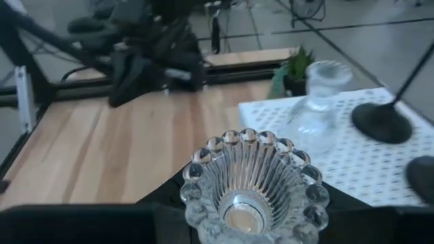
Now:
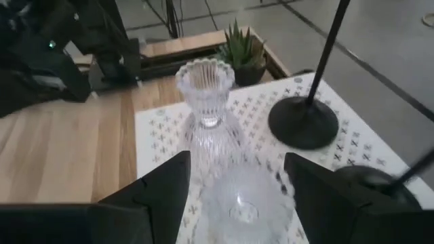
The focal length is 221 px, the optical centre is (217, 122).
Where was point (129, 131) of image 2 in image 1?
[199, 125]
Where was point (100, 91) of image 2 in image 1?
[170, 89]
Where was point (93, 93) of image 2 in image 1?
[166, 90]
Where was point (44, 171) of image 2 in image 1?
[130, 149]
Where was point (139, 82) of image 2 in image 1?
[205, 85]
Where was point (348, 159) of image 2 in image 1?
[423, 154]
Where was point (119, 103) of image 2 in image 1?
[187, 101]
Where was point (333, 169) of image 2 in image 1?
[410, 159]
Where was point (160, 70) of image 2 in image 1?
[223, 78]
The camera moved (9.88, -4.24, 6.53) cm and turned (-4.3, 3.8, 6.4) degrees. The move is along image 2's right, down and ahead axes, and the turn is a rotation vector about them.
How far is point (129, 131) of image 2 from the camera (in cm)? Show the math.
Match in image 1: (199, 125)
Lens distortion: small
Corrected for the turn = (199, 125) rotated by (4.3, -3.8, -6.4) degrees = (184, 111)
Disparity in x = 184 - 129 = 55 px
Pixels from centre = 184 - 217 = -33 px
Depth = (focal length · move right - pixels from centre · move ahead) / disparity = (221 · 9.88 - (-33) · 6.53) / 55 = (2183.48 - (-215.49)) / 55 = 2398.97 / 55 = 43.6 cm
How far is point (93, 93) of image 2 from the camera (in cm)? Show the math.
Match in image 1: (166, 90)
Lens distortion: small
Corrected for the turn = (166, 90) rotated by (4.3, -3.8, -6.4) degrees = (145, 79)
Disparity in x = 145 - 93 = 52 px
Pixels from centre = 145 - 217 = -72 px
Depth = (focal length · move right - pixels from centre · move ahead) / disparity = (221 · 9.88 - (-72) · 6.53) / 52 = (2183.48 - (-470.16)) / 52 = 2653.64 / 52 = 51.0 cm
